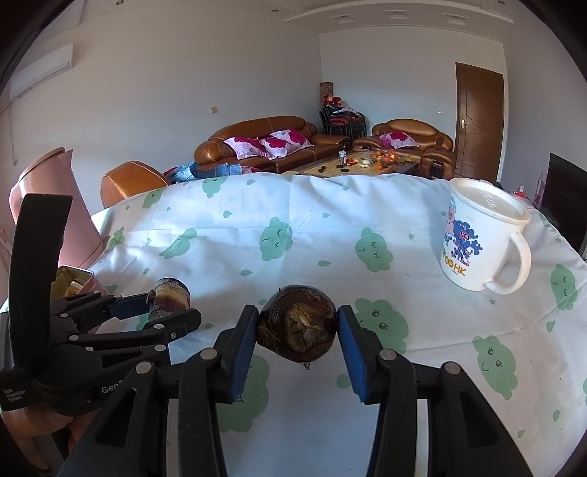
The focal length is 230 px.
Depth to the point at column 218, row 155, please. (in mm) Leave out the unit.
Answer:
2185
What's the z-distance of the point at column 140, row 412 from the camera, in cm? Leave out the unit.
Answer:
4.2
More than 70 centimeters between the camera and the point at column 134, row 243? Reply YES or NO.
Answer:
NO
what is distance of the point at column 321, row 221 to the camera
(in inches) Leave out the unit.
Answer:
11.2
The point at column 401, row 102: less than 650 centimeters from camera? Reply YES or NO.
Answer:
YES
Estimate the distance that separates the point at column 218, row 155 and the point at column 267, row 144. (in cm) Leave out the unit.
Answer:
59.1
